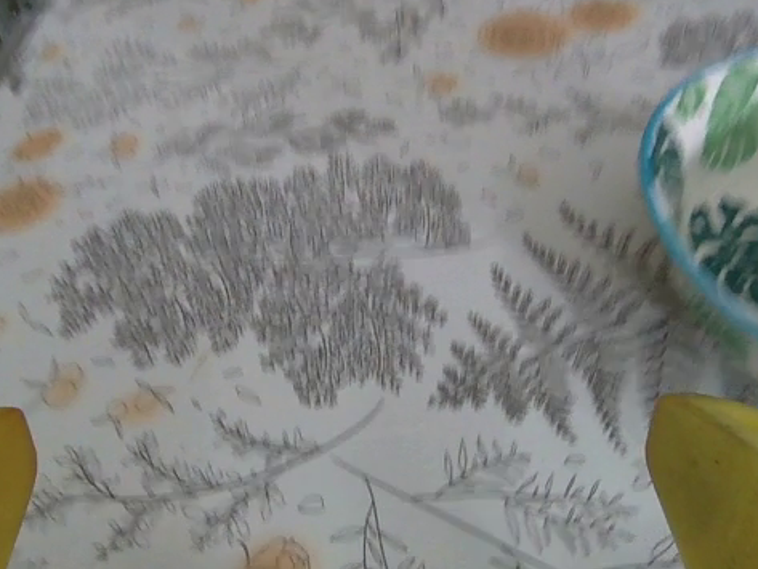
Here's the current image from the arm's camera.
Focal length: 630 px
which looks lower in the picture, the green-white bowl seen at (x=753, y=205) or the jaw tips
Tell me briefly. The jaw tips are lower in the picture.
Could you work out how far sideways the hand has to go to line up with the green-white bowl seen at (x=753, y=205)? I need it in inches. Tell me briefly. Looks like 5.2in to the right.
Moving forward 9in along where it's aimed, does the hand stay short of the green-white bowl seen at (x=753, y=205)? No
